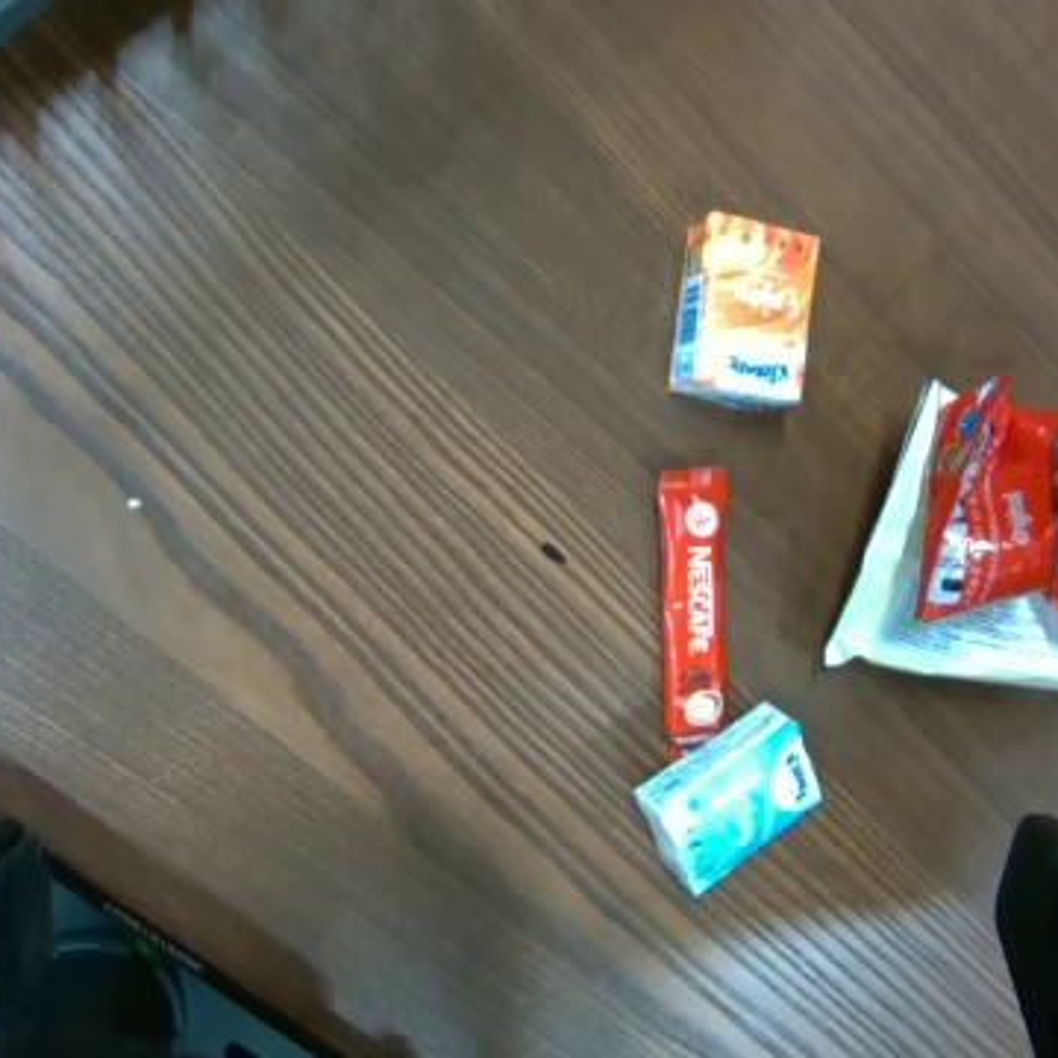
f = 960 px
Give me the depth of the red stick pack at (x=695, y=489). ~413mm
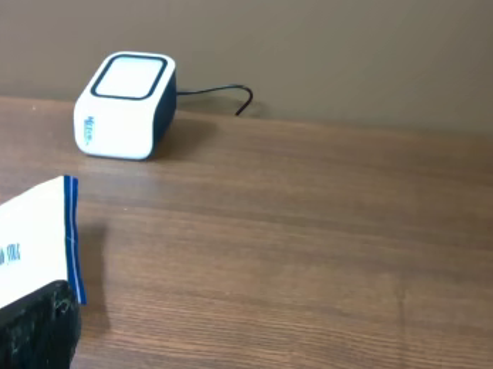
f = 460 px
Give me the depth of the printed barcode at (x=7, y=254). ~300mm
